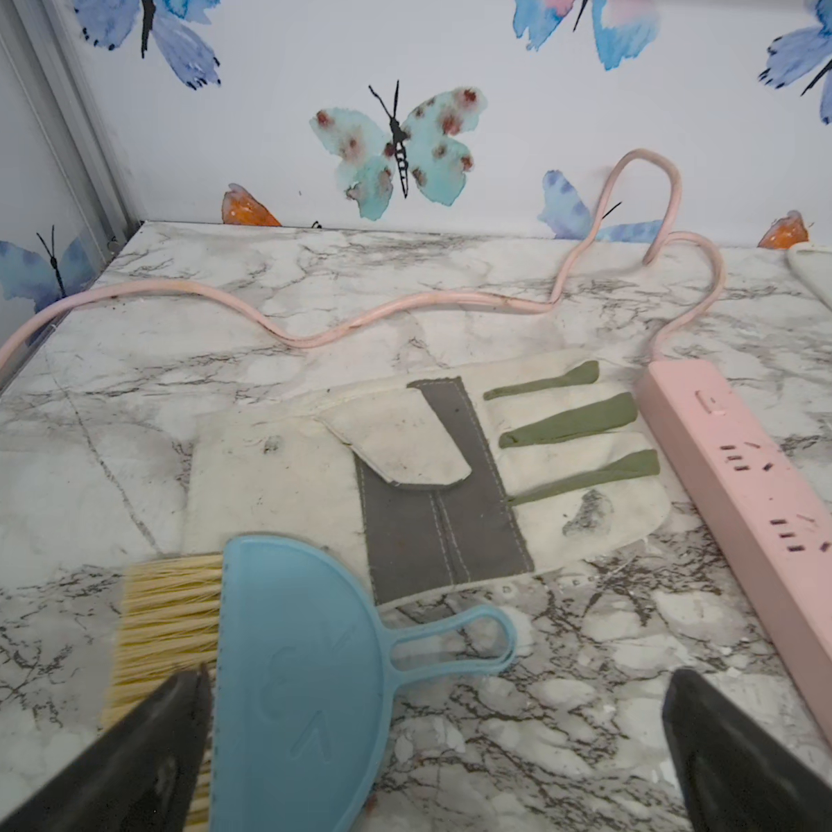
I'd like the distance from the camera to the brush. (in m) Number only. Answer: 0.185
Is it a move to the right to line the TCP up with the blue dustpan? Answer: no
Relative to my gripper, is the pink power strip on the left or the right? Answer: right
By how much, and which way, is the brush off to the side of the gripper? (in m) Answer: 0.104 left
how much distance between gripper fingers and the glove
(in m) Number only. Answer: 0.151
